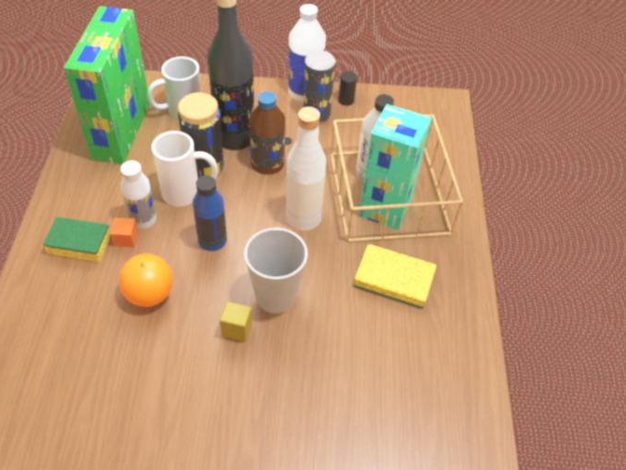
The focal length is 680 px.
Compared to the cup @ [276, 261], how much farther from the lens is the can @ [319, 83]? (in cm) Roughly 17.6cm.
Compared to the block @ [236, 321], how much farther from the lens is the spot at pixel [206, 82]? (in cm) Roughly 38.7cm.
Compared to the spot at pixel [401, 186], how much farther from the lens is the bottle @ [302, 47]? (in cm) Roughly 16.9cm.
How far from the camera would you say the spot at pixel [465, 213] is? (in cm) Roughly 117.5cm.
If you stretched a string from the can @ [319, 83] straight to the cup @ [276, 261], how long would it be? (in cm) Roughly 36.4cm.
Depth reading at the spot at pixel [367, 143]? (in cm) Roughly 113.4cm.
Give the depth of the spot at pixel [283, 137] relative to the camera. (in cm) Roughly 116.3cm.
